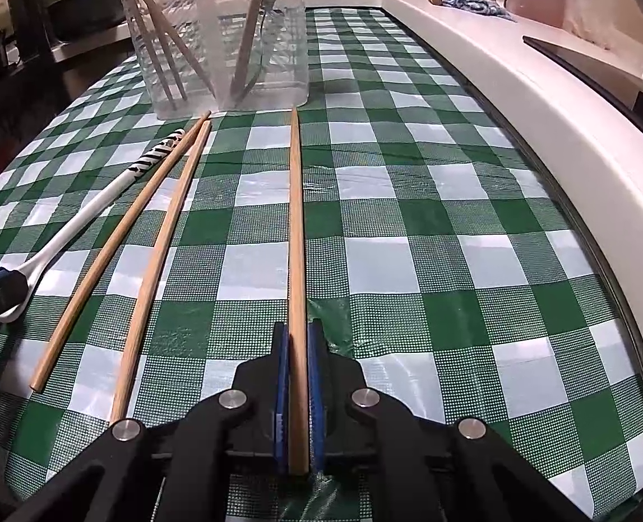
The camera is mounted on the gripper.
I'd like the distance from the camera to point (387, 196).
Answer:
roughly 0.182 m
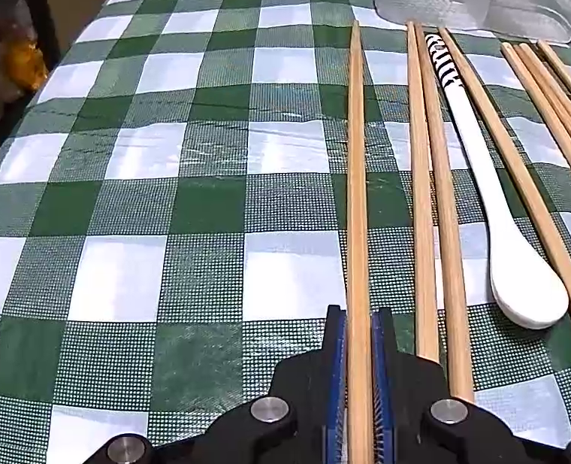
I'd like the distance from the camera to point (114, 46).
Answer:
roughly 0.239 m
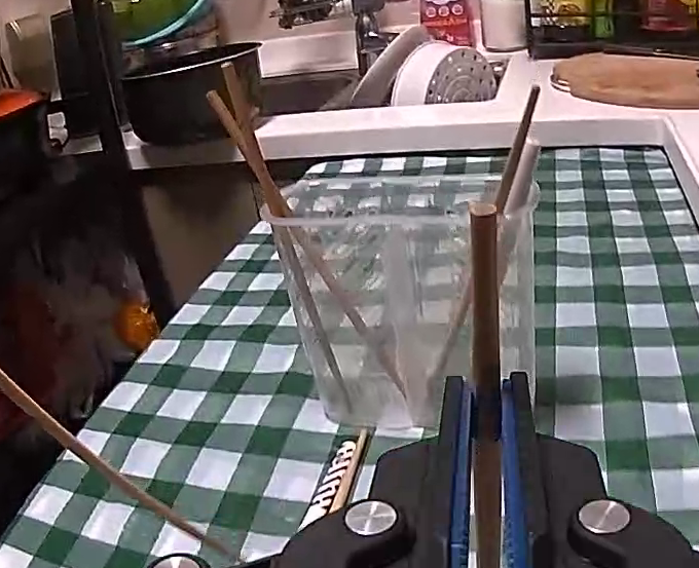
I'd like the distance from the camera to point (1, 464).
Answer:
roughly 0.775 m
